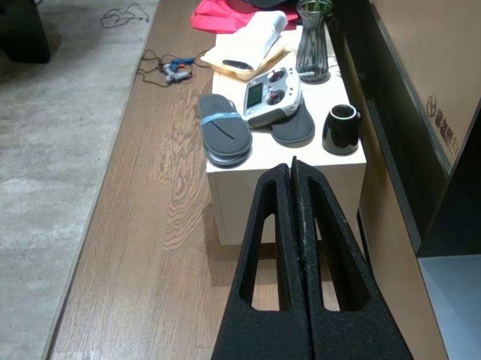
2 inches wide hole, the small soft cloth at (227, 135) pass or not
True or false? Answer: False.
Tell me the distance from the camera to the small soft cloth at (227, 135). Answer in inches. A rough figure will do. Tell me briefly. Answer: 41 inches, roughly.
